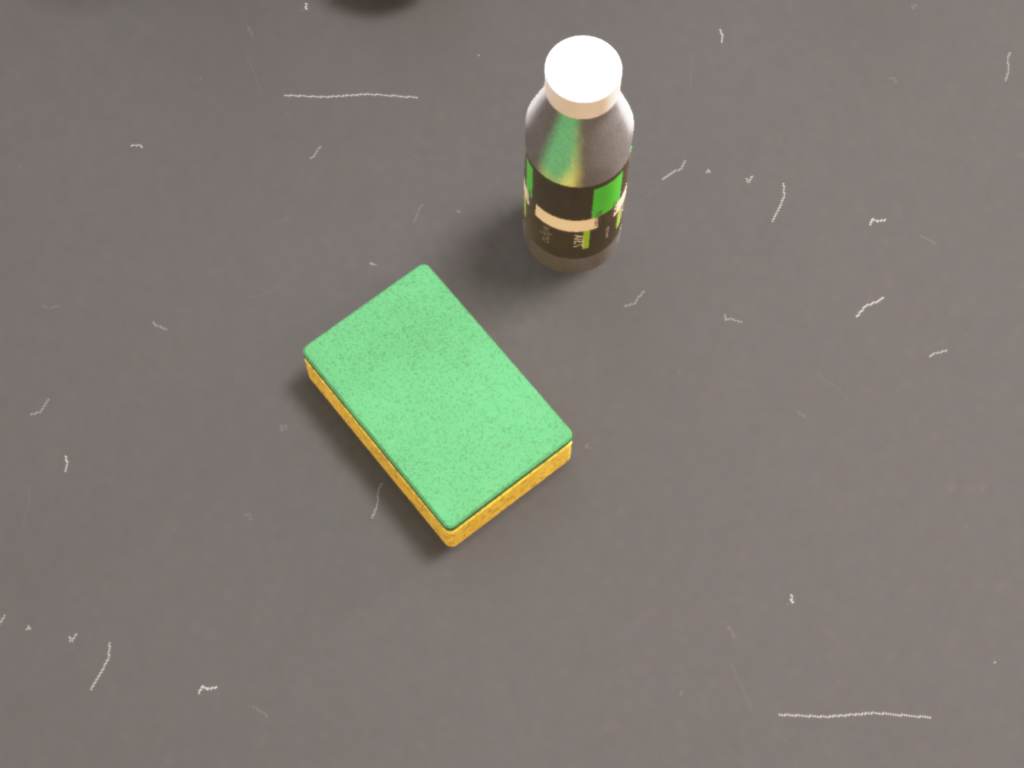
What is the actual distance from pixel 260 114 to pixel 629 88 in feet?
0.575

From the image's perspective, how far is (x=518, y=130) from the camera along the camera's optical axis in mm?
881

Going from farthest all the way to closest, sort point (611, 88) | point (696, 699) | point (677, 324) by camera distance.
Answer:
point (677, 324)
point (696, 699)
point (611, 88)

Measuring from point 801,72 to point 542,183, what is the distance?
17.8 centimetres

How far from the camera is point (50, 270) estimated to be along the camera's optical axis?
33.58 inches

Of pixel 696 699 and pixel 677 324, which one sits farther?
pixel 677 324

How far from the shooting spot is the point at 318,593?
796 millimetres

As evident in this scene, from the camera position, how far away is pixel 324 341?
809 millimetres

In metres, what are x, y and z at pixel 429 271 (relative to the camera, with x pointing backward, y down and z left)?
(-0.821, -0.049, 0.036)

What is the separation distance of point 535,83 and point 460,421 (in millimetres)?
188

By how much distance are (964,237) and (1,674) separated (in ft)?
1.536

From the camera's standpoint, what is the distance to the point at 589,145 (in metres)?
0.753

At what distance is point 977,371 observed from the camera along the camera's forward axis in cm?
83.6

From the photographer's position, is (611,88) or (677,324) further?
(677,324)

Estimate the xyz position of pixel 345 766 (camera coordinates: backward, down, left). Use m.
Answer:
(-0.769, 0.157, 0.068)

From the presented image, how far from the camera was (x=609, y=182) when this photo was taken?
30.75 inches

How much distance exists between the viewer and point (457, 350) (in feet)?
2.648

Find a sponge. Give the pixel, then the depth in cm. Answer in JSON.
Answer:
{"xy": [438, 404], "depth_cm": 79.8}
